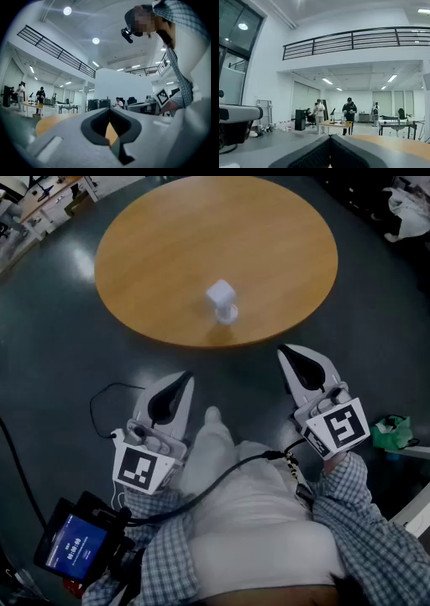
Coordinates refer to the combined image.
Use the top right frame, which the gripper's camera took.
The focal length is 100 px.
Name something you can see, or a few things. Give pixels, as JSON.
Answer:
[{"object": "desk", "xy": [423, 152]}]

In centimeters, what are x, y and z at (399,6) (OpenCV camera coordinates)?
(260.2, -277.7, 258.4)

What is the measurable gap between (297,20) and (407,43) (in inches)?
163.44

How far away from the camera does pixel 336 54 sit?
9.584ft

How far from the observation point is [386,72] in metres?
3.369

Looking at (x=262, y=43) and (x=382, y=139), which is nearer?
(x=382, y=139)

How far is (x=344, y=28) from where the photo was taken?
10.397ft

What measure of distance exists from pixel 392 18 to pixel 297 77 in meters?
4.463

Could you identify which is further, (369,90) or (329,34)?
(369,90)

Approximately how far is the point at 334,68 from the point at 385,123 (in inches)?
91.87

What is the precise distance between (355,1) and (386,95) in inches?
191.89

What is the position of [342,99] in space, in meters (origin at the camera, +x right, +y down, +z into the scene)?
(1.035, 0.908, 5.703)

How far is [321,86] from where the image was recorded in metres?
6.050

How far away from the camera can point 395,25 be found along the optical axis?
8.341ft

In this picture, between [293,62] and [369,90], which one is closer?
[293,62]

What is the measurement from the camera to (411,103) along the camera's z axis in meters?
4.498

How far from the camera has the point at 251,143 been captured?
1.884 meters

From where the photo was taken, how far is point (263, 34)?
3.174m
